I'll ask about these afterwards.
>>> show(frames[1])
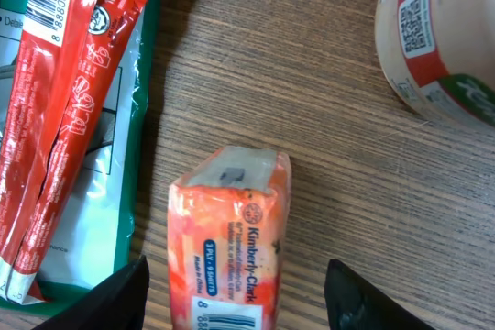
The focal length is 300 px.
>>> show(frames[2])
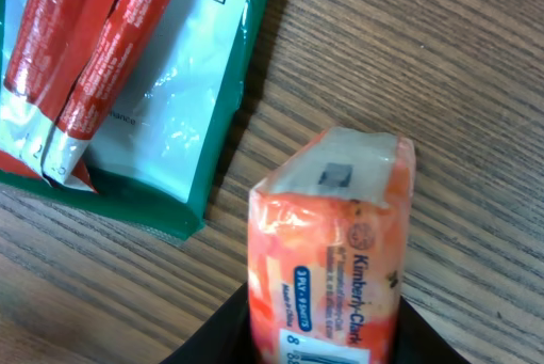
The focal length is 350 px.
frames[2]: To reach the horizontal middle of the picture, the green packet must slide right.
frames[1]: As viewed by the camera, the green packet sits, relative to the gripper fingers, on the left.
